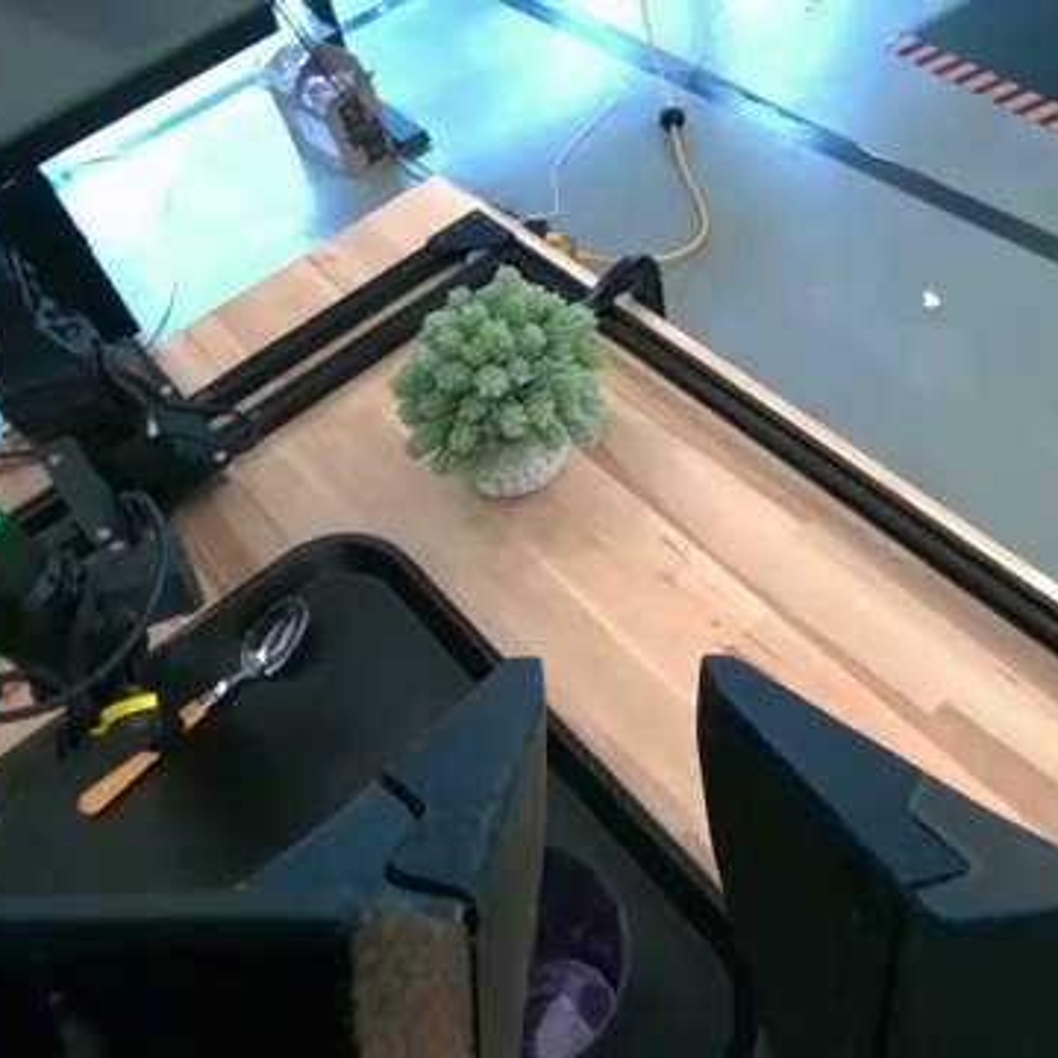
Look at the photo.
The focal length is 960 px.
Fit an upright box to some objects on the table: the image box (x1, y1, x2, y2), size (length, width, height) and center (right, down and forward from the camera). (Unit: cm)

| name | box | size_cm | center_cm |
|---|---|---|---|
| green potted plant | [394, 267, 605, 497] | [14.2, 10.0, 13.7] | [-1.5, -8.5, 67.6] |

